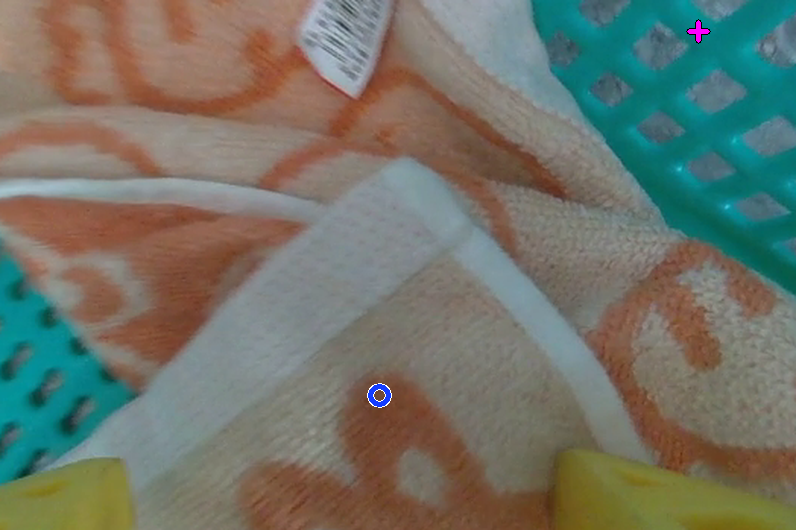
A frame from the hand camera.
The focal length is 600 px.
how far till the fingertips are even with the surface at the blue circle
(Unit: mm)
5

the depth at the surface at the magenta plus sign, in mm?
82

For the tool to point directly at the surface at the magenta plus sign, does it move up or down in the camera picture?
up

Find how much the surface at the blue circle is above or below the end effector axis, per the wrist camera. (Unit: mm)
13 up

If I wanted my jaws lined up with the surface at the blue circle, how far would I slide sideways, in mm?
6 to the right

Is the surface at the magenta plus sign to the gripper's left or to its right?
right

